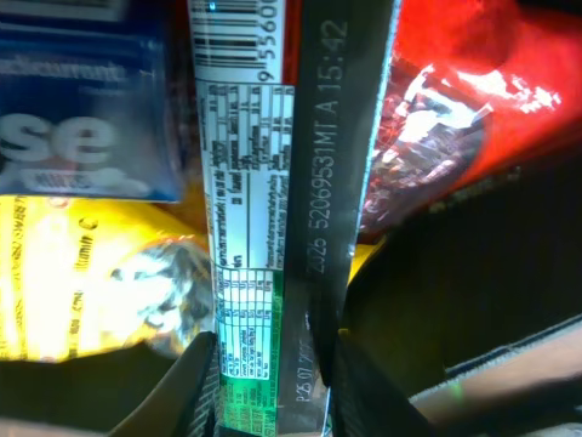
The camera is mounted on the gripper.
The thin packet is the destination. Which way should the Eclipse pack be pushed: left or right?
right

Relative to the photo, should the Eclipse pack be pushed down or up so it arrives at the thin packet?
down

